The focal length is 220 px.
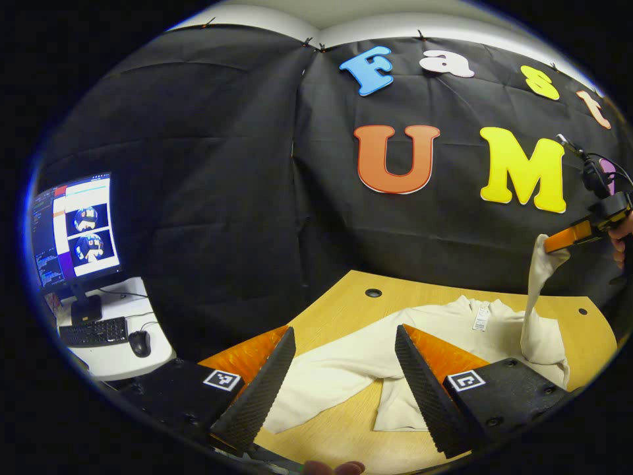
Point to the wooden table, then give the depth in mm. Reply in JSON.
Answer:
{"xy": [339, 316], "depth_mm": 471}

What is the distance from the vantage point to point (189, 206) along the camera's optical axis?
2.058 feet

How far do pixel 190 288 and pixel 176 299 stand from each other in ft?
0.271

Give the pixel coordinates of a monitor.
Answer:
(75,228)

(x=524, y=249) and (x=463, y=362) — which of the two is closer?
(x=463, y=362)

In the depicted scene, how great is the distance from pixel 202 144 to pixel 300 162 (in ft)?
1.303

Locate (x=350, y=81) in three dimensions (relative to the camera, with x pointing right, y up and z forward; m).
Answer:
(0.103, 0.755, 0.654)

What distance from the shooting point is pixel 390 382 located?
250mm

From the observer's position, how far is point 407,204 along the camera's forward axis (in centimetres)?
64.8

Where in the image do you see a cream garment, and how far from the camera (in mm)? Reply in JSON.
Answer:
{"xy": [458, 330], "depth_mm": 338}

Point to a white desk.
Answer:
(121, 357)

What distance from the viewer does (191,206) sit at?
2.072ft

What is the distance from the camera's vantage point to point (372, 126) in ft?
2.169

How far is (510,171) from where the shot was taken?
0.416m

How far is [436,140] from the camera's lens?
1.830 feet

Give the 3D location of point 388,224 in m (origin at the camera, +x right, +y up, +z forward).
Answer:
(0.245, 0.051, 0.694)

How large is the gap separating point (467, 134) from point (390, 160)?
0.987 ft

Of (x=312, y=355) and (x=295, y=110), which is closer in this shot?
(x=312, y=355)

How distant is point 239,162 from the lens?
68.5cm

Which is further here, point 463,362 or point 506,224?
point 506,224

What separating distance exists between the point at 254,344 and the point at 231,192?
68.9 cm
